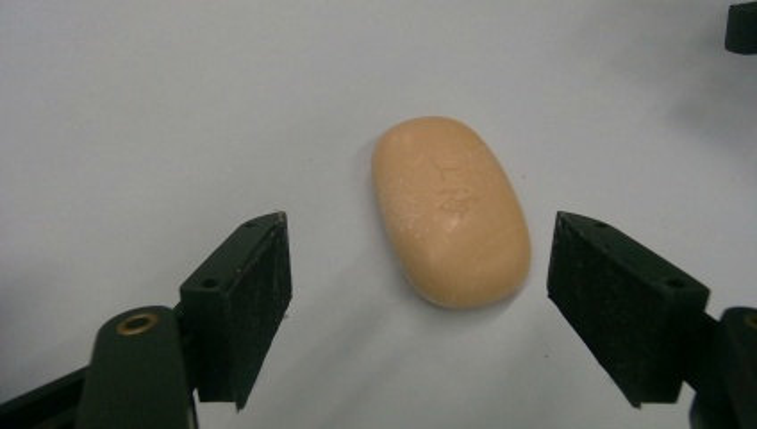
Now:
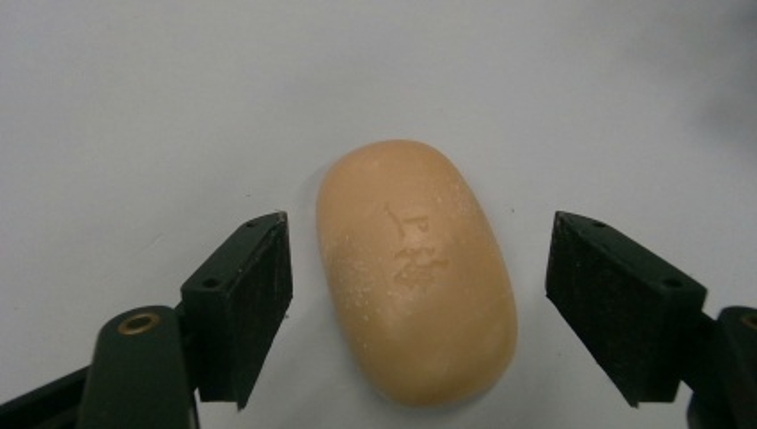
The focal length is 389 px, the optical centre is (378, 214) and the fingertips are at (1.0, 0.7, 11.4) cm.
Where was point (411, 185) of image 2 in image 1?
[448, 145]
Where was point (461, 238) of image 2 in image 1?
[488, 183]
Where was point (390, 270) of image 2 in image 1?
[435, 202]
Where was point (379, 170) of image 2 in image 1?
[422, 134]
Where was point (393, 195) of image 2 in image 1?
[435, 151]
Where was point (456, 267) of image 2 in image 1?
[485, 202]
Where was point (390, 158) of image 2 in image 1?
[430, 126]
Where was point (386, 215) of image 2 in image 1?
[430, 164]
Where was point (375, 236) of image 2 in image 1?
[422, 179]
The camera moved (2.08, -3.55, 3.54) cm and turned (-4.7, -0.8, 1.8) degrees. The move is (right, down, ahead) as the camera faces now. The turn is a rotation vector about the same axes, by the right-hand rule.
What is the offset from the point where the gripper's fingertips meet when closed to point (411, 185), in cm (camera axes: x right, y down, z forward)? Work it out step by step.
Same point in image 1: (448, 145)
Lens distortion: small
Corrected for the turn = (448, 145) rotated by (4.7, 0.8, -1.8) degrees = (452, 109)
Shift in y = 109 - 185 = -76 px
Pixels from centre = 109 - 214 = -105 px
Depth = (focal length · move down - pixels from centre · move ahead) / shift = (389 · (-3.55) - (-105) · 3.54) / (-76) = (-1380.95 - (-371.7)) / (-76) = -1009.25 / (-76) = 13.3 cm
Right of the camera = (x - centre x) · depth / focal length = (411 - 378) · 13.3 / 389 = 1.1 cm
Down from the camera = (y - centre y) · depth / focal length = (185 - 214) · 13.3 / 389 = -1.0 cm
From the fingertips = (right, down, depth) - fingertips = (1.1, -1.0, 13.3) - (1.0, 0.7, 11.4) = (0.1, -1.7, 1.9) cm
Between the fingers? no
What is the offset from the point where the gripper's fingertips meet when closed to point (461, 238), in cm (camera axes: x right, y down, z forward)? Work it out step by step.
Same point in image 1: (488, 183)
Lens distortion: small
Corrected for the turn = (488, 183) rotated by (4.7, 0.8, -1.8) degrees = (494, 147)
Shift in y = 147 - 238 = -91 px
Pixels from centre = 147 - 214 = -67 px
Depth = (focal length · move down - pixels from centre · move ahead) / shift = (389 · (-3.55) - (-67) · 3.54) / (-91) = (-1380.95 - (-237.18)) / (-91) = -1143.77 / (-91) = 12.6 cm
Right of the camera = (x - centre x) · depth / focal length = (461 - 378) · 12.6 / 389 = 2.7 cm
Down from the camera = (y - centre y) · depth / focal length = (238 - 214) · 12.6 / 389 = 0.8 cm
From the fingertips = (right, down, depth) - fingertips = (2.7, 0.8, 12.6) - (1.0, 0.7, 11.4) = (1.7, 0.1, 1.2) cm
Between the fingers? maybe
